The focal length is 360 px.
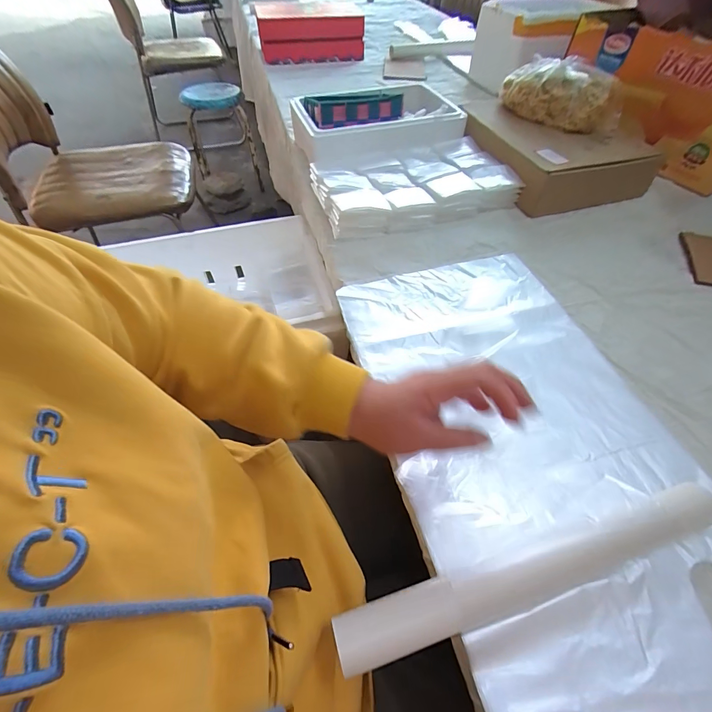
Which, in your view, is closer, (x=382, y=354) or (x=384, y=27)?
(x=382, y=354)

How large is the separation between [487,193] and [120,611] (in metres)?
0.688

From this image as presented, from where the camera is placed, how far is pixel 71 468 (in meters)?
0.164

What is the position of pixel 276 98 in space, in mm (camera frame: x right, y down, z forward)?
(-230, -747, 1055)

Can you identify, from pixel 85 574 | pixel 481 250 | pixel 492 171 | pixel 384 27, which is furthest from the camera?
pixel 384 27

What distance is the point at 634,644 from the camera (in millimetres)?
284

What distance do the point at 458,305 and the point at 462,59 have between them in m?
1.026

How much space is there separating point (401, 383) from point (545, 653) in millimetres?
241

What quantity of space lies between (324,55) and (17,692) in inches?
59.88

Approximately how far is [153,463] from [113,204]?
1.114 meters

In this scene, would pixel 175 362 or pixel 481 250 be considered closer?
pixel 175 362

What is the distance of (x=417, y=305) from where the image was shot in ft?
1.681

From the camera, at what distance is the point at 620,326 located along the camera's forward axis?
19.10 inches

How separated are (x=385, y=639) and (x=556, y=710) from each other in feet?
0.450

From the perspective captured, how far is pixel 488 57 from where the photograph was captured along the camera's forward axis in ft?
3.142

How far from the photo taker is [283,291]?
74.2 cm

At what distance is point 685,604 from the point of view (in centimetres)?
30.1

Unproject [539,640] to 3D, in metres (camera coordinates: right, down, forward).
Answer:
(0.148, 0.229, 0.287)

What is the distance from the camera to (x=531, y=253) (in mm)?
579

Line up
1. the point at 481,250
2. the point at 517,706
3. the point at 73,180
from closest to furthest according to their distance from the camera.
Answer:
the point at 517,706 → the point at 481,250 → the point at 73,180

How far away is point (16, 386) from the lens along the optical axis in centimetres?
15.9

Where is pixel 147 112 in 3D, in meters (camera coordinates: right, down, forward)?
(-1.242, -1.455, 2.177)

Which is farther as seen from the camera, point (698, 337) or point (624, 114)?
point (624, 114)
